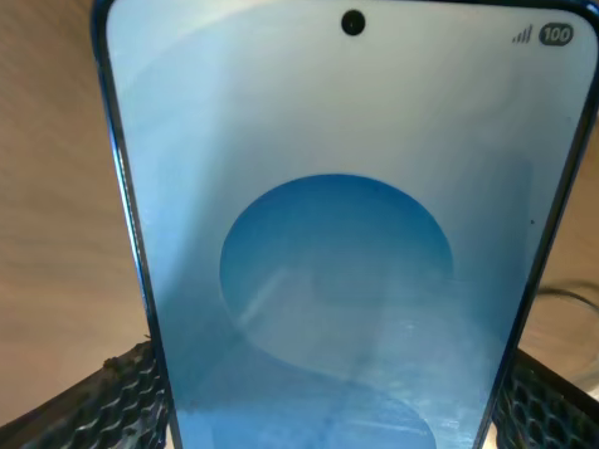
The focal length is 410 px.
- How far off is the phone at <351, 132> from the hand's fingertips, in cm? No need to be exact. Just the number.
= 6
